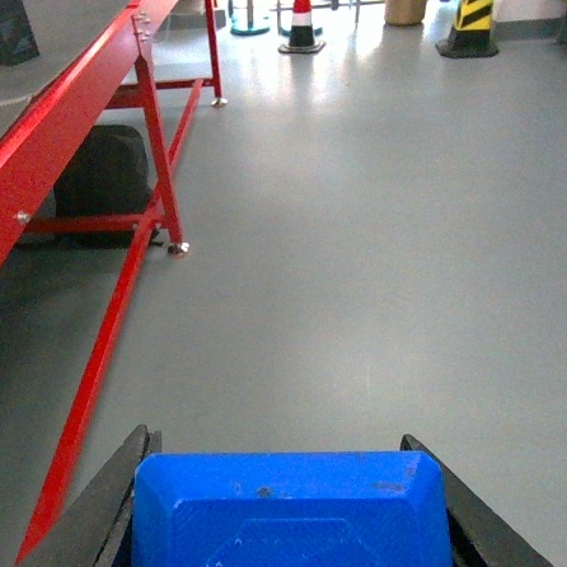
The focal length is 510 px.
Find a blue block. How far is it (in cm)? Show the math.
Pixel: (239, 530)
Edges: (134, 530), (448, 530)
Size in pixels = 448 − 134 = 314 px
Real size ≈ 4.1 cm
Depth = focal length × real size ÷ size in pixels = 510 × 4.1 ÷ 314 = 6.7 cm
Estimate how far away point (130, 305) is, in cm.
165.8
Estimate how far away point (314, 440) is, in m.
1.241
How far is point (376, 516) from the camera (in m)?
0.065
